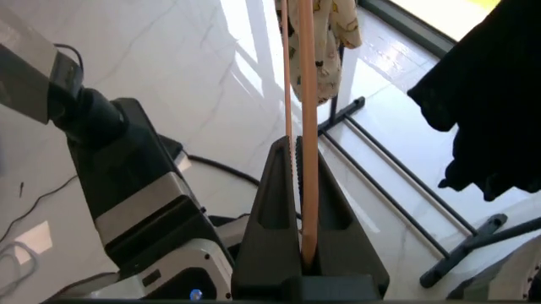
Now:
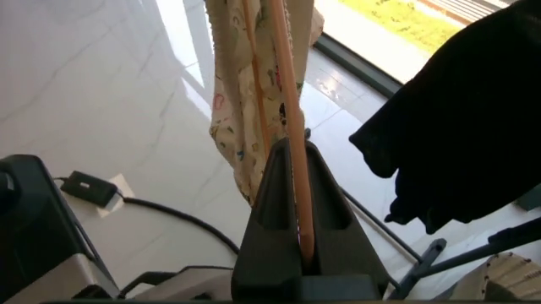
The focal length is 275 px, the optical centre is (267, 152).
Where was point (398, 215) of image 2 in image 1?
[453, 181]
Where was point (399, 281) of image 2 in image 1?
[449, 251]
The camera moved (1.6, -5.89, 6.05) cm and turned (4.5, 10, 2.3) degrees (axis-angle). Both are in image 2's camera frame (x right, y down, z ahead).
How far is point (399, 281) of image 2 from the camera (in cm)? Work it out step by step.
Same point in image 1: (449, 251)
Lens distortion: small
Corrected for the turn = (449, 251) rotated by (-4.5, -10, -2.3) degrees = (394, 259)
Disparity in y = 259 - 281 = -22 px
Pixels from centre = 259 - 152 = 107 px
Depth = (focal length × move down - pixels from centre × move ahead) / disparity = (275 × (-5.89) - 107 × 6.05) / (-22) = (-1619.75 - 647.35) / (-22) = -2267.1 / (-22) = 103.0 cm
